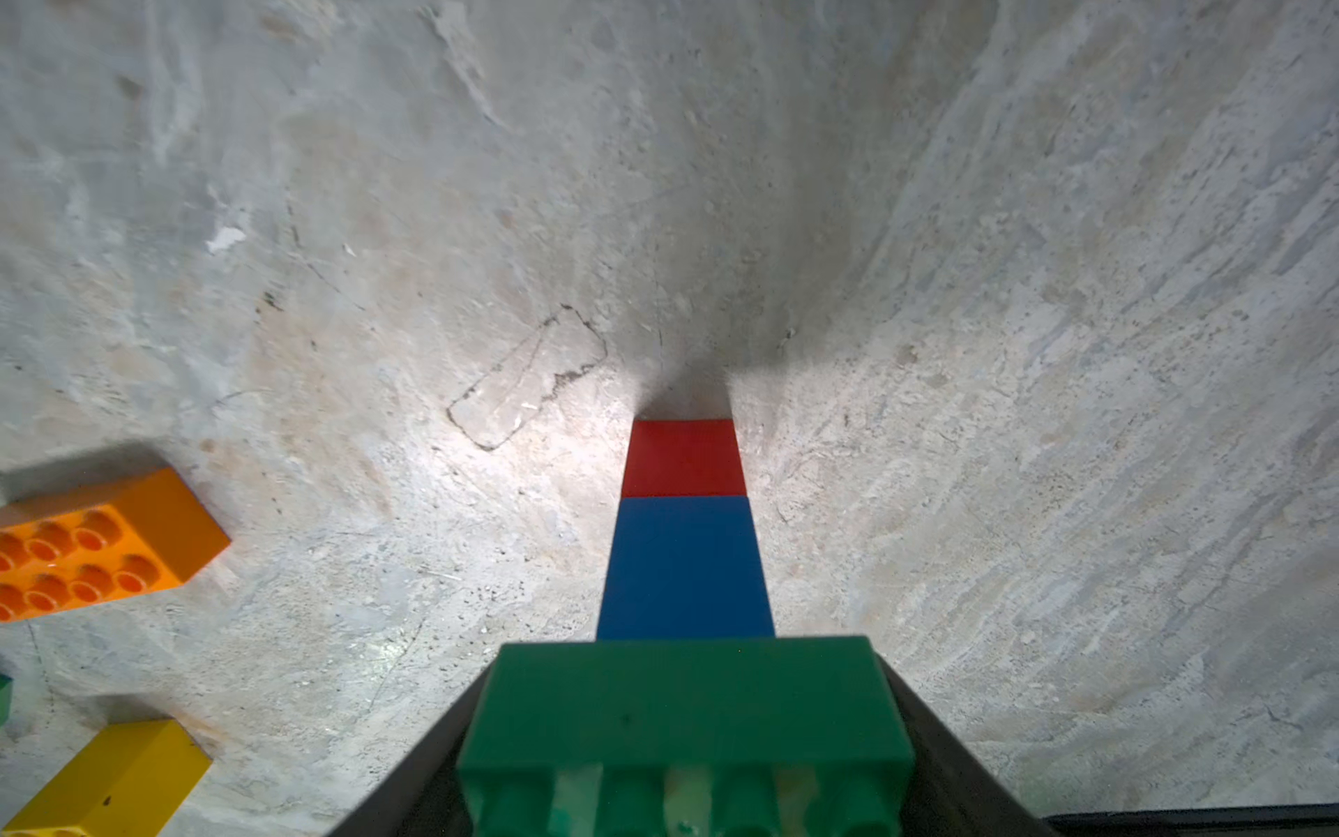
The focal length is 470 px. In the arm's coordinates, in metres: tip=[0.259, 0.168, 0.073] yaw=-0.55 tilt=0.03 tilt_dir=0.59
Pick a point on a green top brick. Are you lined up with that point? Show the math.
Green top brick: pixel (685, 709)
Spot straight below the gripper: (682, 478)
Error right in the image ≈ 0.000 m
Error up in the image ≈ 0.021 m, ignoring height (the point only appears below the landing spot because of the viewpoint)
Image right, in the arm's axes = (cos(yaw), sin(yaw)) = (cos(-0.55), sin(-0.55)) = (0.853, -0.523)
Image up, in the arm's axes = (-sin(yaw), cos(yaw)) = (0.523, 0.853)
Move = error right * image right + error up * image up = 0.000 * (0.853, -0.523) + 0.021 * (0.523, 0.853) = (0.011, 0.018) m
Target = tip + move = (0.259, 0.168) + (0.011, 0.018) = (0.270, 0.186) m
Distance to move = sqrt(0.011^2 + 0.018^2) = 0.021 m
Lined up (within 0.02 m)? 0.021 >= 0.02, so no
